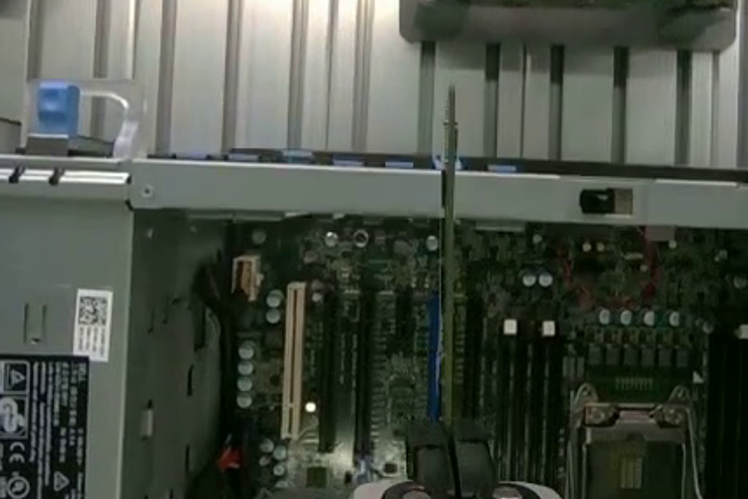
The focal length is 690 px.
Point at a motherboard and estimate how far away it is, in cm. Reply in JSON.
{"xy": [584, 325], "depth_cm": 40.1}
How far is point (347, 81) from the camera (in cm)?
41.8
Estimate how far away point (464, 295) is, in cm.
39.9
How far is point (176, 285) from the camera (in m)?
0.307
